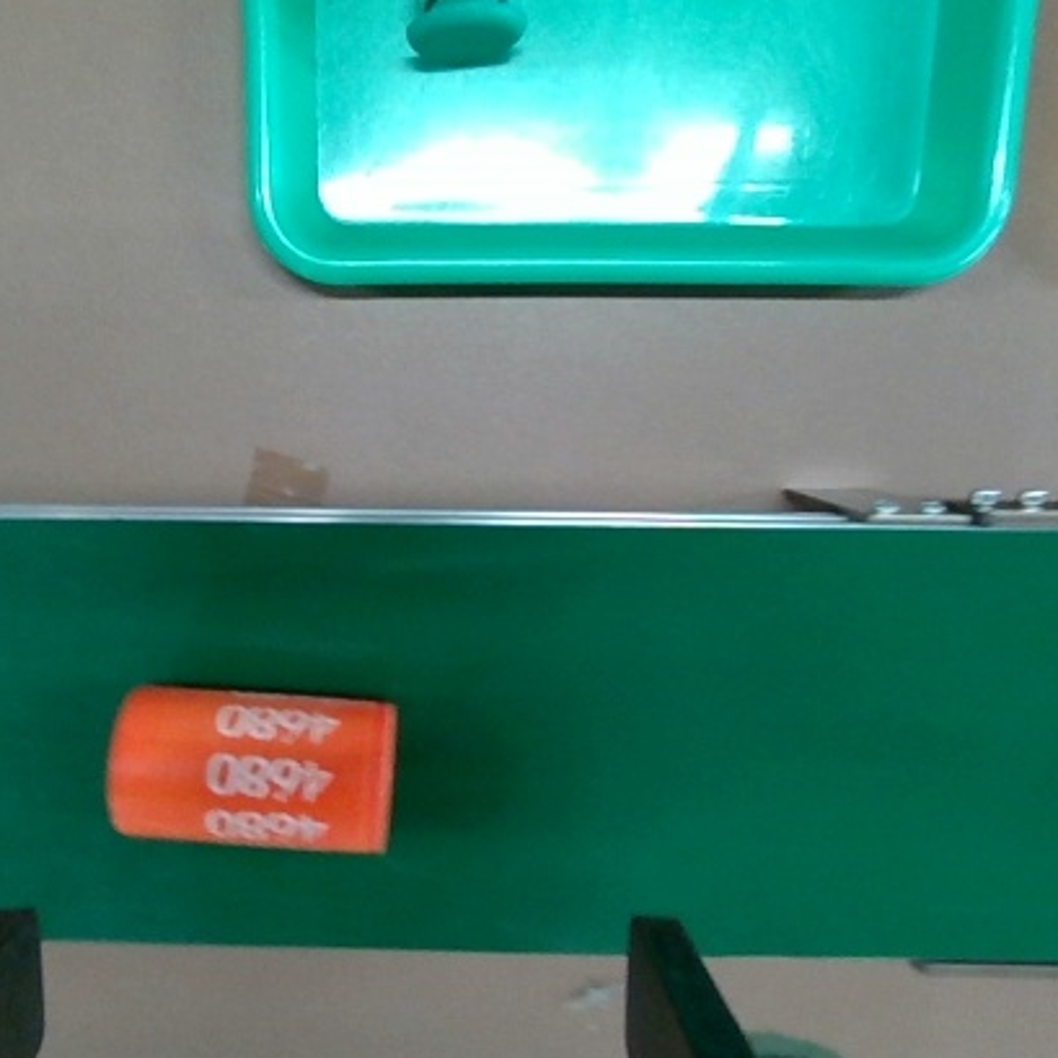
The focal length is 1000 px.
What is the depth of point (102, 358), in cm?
37.2
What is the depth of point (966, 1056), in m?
0.424
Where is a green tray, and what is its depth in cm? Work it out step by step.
Position in the image: (785, 120)
Edges: (249, 120), (1020, 120)
Size in the image = 1020 − 249 = 771 px
Real size ≈ 25.1 cm
Depth = focal length × real size ÷ size in the image = 1000 × 25.1 ÷ 771 = 32.6 cm
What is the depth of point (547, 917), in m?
0.336
